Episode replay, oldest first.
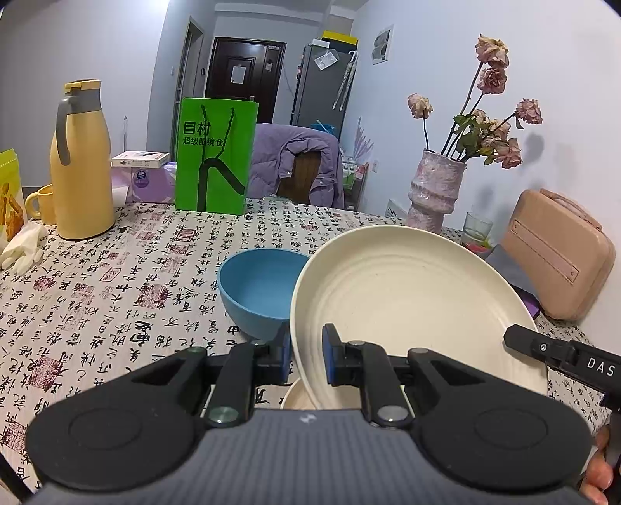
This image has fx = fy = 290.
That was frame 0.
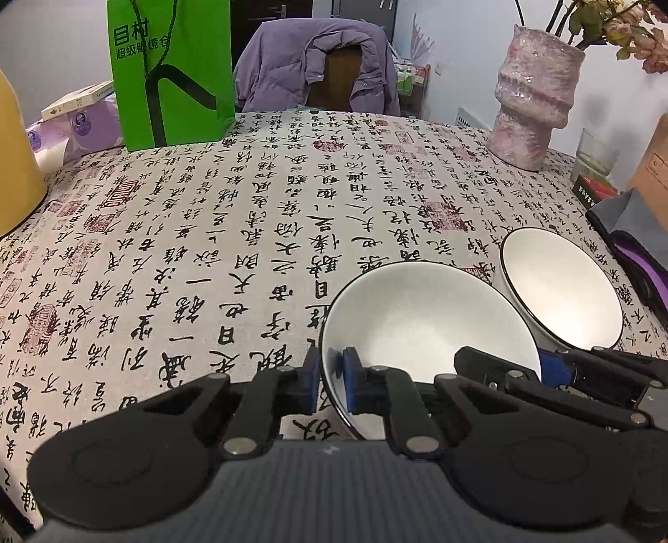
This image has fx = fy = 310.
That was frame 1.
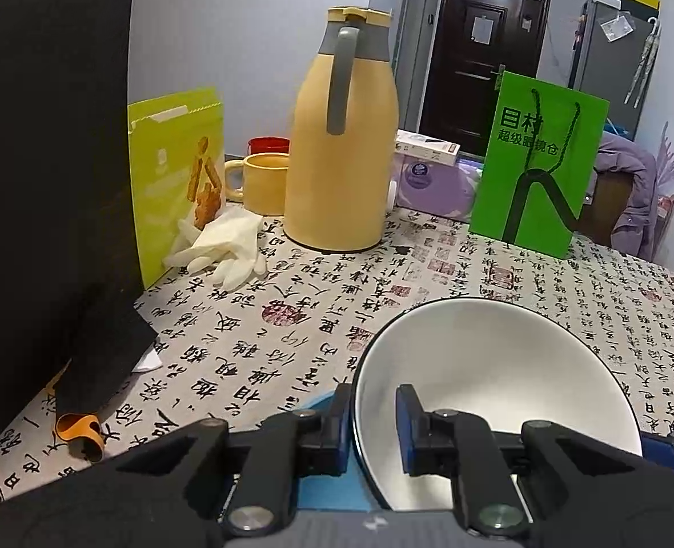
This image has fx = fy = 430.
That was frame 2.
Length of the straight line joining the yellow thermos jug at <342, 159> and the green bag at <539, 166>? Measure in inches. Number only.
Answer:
12.7
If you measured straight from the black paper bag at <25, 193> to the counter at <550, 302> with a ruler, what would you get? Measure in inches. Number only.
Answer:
23.1
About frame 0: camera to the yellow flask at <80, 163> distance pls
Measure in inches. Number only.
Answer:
15.4
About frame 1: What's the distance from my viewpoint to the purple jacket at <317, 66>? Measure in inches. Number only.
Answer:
34.7
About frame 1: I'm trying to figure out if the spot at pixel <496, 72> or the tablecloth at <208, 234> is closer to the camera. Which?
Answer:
tablecloth at <208, 234>
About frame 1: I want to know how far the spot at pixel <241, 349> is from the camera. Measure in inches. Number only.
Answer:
7.8
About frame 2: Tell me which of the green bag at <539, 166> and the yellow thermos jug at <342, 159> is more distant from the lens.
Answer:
green bag
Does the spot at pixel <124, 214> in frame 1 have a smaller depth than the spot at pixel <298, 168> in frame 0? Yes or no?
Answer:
yes
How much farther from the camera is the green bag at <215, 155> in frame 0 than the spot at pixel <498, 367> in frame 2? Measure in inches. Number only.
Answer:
17.3
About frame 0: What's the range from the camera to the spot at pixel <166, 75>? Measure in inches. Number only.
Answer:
94.8
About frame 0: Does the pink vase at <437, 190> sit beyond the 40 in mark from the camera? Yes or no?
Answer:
no
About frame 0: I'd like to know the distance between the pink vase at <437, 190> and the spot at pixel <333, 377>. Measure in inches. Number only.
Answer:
27.7
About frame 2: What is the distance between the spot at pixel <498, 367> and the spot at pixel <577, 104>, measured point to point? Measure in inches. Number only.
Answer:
21.6
